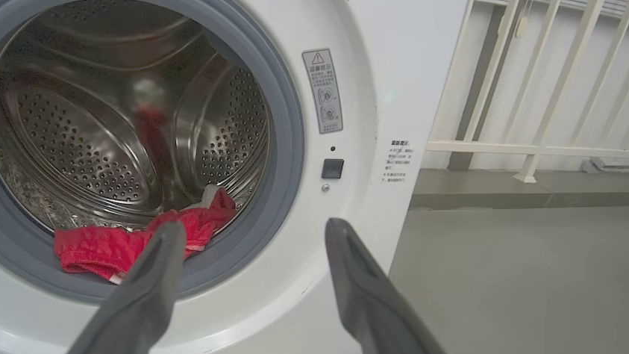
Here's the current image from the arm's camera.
Guess how far pixel (x=271, y=278) is from the lens. [mm] From the lens, pixel (x=271, y=278) is about 425 mm away.
From pixel (x=439, y=78), how far is pixel (x=271, y=278), in mm? Pixel (x=271, y=278) lies at a distance from pixel (x=439, y=78) of about 277 mm.
Need depth of pixel (x=486, y=87) from the camera. [mm] The distance between the lens and pixel (x=486, y=87) is 1561 mm.
How far do you reckon pixel (x=268, y=305) is from pixel (x=574, y=334), in mm? Measured point to point, pixel (x=268, y=305) and pixel (x=574, y=334) are 849 mm apart.
Is it more than 400 mm from the camera to pixel (x=574, y=334)? Yes.
